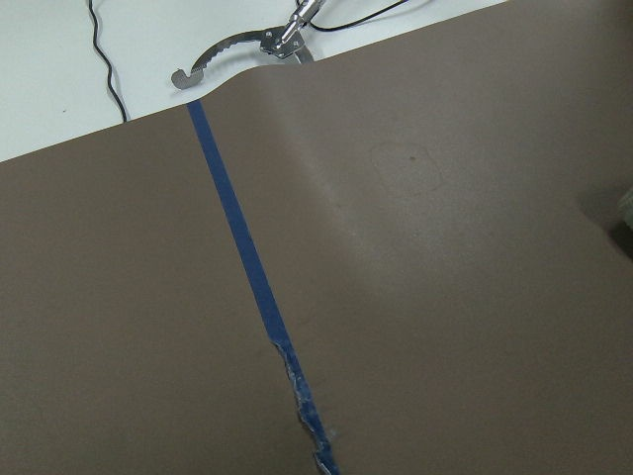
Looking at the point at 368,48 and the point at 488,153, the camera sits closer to the point at 488,153.
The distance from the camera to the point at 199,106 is 33.8 cm.
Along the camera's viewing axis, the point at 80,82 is 52.1 cm out.
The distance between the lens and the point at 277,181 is 29.8 cm.
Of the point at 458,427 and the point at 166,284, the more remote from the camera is the point at 166,284.
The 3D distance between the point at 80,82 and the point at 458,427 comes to 52.6 cm.
